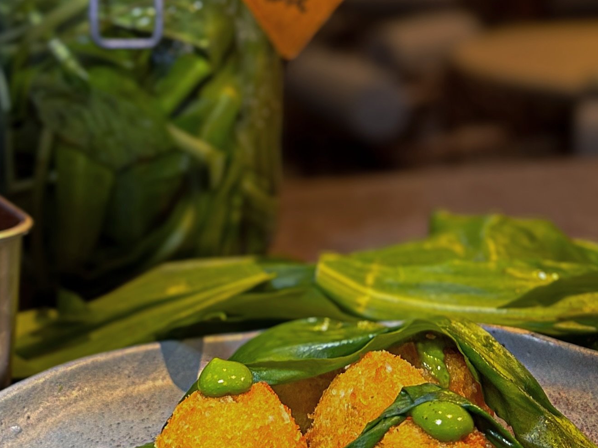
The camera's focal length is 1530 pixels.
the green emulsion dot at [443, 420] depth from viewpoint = 40.0 cm
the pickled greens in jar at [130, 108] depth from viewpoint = 54.8 cm
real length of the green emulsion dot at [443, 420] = 1.6 cm
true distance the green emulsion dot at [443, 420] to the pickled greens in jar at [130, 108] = 19.7 cm
